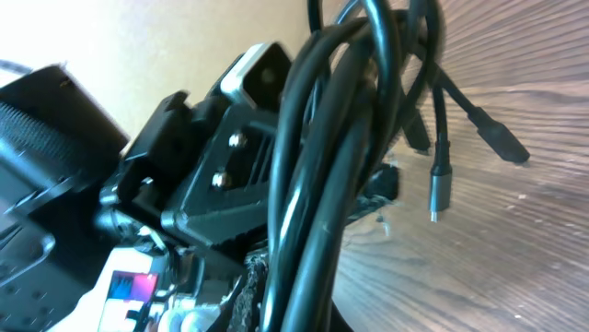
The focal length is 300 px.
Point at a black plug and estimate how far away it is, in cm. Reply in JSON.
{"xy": [493, 132], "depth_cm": 24.1}
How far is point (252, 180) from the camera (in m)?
0.132
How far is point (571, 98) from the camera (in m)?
0.200
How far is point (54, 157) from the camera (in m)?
0.154
